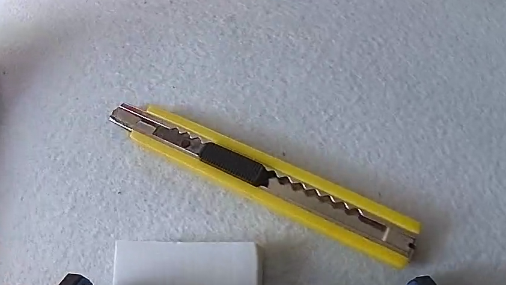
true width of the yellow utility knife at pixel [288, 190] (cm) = 1.6
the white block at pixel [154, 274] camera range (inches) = 4.7
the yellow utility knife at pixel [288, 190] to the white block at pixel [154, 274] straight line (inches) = 2.1
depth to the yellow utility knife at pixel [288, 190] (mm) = 122
